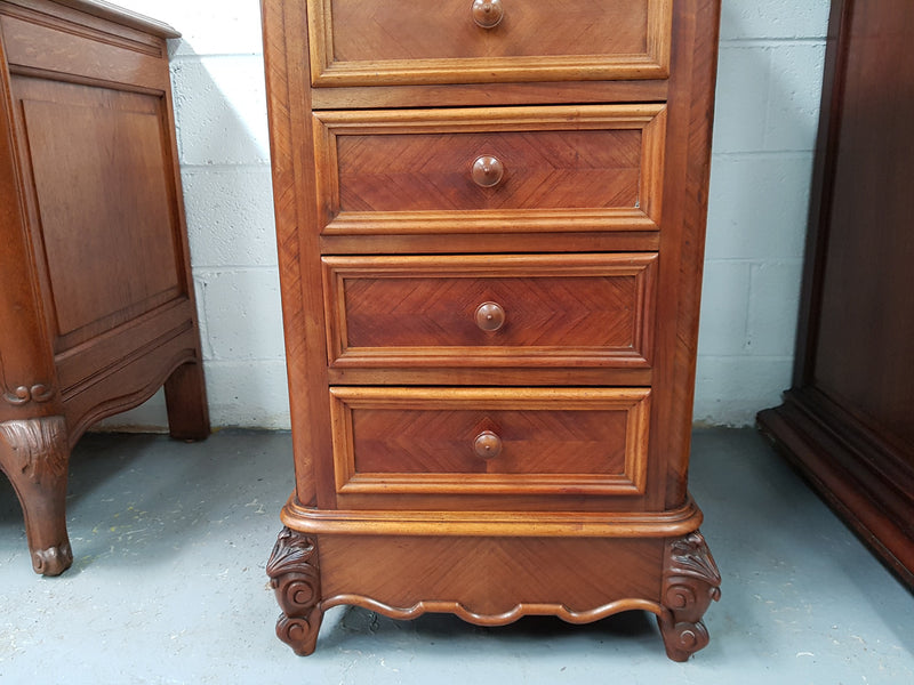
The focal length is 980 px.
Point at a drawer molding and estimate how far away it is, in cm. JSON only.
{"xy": [488, 138], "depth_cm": 103.1}
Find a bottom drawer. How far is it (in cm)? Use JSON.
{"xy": [490, 440], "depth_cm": 108.5}
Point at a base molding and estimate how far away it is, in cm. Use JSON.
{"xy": [494, 579], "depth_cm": 112.3}
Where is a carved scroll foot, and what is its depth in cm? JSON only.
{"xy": [297, 589], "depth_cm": 112.0}
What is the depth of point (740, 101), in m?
1.595
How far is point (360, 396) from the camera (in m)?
1.089
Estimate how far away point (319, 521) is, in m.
1.117
